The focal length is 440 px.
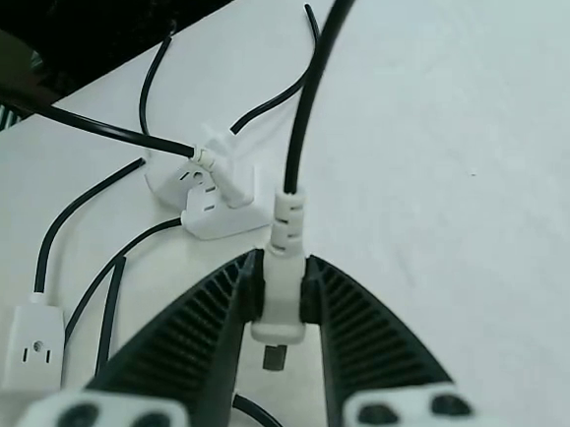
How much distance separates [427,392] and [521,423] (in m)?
0.099

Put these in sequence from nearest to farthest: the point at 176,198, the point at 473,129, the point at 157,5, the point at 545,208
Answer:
the point at 545,208
the point at 473,129
the point at 176,198
the point at 157,5

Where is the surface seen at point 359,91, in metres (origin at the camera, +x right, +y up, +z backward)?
(0.043, 0.070, -0.251)

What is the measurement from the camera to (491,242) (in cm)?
18.1

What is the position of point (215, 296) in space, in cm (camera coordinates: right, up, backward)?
(-1.8, -2.2, -11.6)

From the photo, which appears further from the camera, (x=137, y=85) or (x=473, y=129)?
(x=137, y=85)

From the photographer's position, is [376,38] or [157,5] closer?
[376,38]

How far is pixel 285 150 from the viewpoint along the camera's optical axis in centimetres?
25.6

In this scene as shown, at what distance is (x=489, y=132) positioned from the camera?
8.03 inches

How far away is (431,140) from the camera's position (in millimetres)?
216

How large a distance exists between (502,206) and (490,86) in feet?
0.218

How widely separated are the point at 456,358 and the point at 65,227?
26.5cm

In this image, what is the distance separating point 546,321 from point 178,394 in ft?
0.459

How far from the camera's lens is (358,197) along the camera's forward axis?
22.0 centimetres

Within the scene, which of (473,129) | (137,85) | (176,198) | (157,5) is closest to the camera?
(473,129)

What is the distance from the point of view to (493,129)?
0.668ft

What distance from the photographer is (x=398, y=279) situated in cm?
19.2

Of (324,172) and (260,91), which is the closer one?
(324,172)

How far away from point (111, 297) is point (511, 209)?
0.698ft

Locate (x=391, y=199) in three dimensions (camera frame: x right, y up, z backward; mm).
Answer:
(51, 7, -211)

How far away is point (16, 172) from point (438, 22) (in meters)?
0.343

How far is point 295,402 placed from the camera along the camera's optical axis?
18.8 cm

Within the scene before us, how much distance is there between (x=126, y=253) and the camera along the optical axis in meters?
0.270
